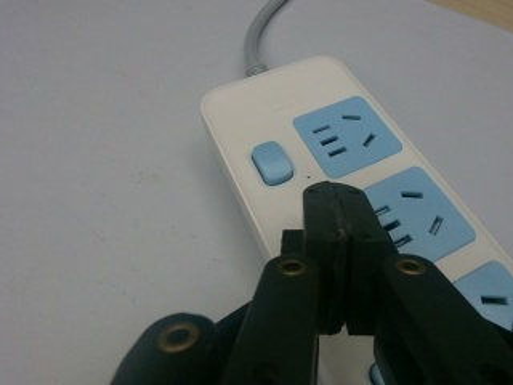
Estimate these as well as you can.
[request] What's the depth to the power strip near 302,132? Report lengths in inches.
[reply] 5.5
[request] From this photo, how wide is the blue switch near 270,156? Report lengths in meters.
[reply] 0.011
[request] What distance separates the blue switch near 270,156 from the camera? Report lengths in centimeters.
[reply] 13.0
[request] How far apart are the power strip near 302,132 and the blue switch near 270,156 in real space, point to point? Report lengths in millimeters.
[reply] 18
